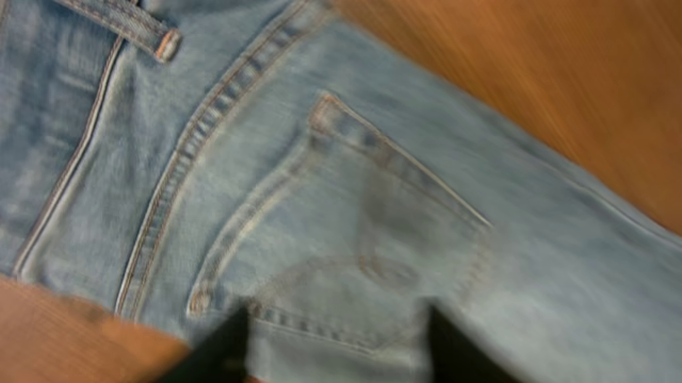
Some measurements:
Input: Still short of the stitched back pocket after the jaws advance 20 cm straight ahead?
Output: Nope.
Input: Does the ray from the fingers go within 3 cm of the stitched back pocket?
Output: Nope.
